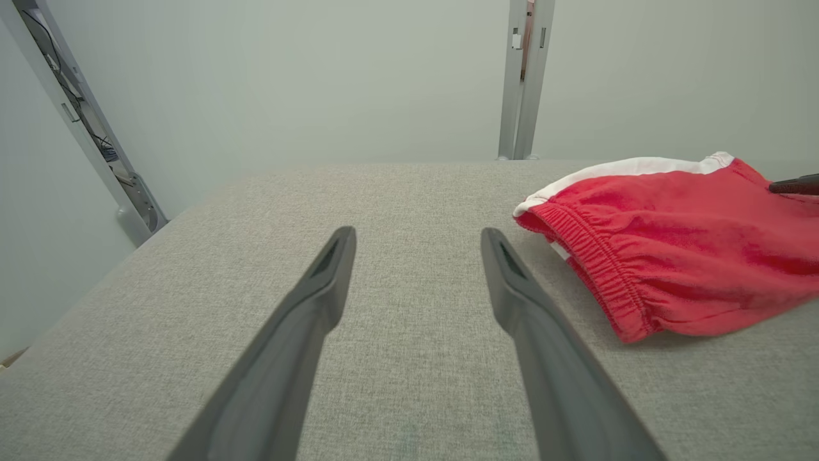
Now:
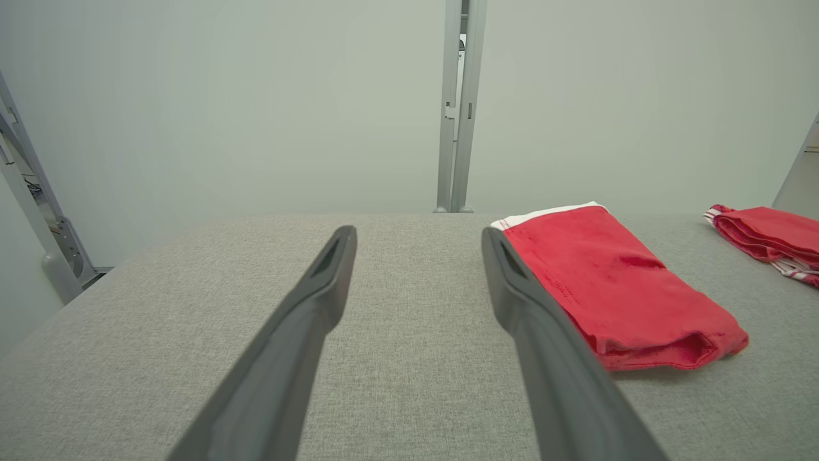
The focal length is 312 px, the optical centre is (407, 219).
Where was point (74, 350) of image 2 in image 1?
[128, 304]
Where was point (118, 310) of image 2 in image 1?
[171, 263]
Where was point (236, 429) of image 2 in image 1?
on the gripper
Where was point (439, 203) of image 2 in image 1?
[501, 148]
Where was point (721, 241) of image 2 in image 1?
out of view
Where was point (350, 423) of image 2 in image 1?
[415, 409]
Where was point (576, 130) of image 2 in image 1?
[680, 55]
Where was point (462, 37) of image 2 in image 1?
out of view
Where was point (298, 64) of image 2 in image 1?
out of view
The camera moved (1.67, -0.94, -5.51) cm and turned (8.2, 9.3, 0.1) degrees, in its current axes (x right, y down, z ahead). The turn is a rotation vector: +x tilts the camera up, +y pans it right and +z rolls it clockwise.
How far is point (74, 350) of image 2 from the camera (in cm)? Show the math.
Same point in image 1: (128, 304)
Lens distortion: too large to triangulate
Depth ≈ 26.2 cm
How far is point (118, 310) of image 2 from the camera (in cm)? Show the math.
Same point in image 1: (171, 263)
Lens distortion: too large to triangulate
Depth ≈ 30.7 cm
